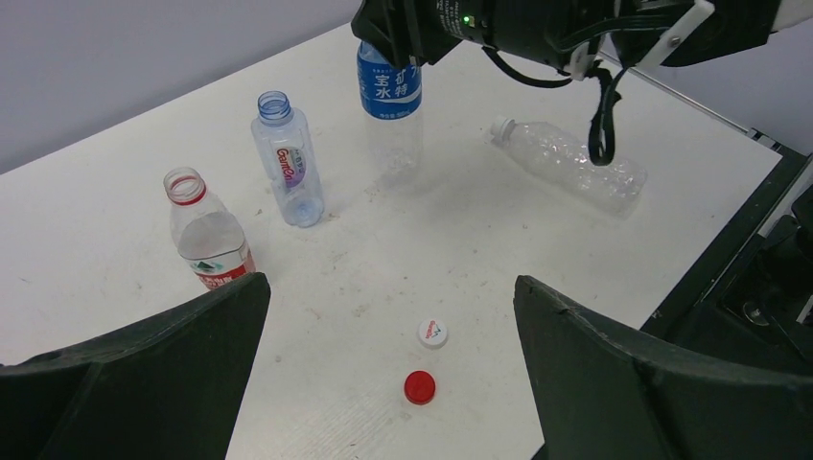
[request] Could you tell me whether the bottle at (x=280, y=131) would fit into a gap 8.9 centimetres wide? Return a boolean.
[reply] true
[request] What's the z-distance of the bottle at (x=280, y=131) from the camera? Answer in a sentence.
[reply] The depth at the bottle at (x=280, y=131) is 40.0 centimetres.
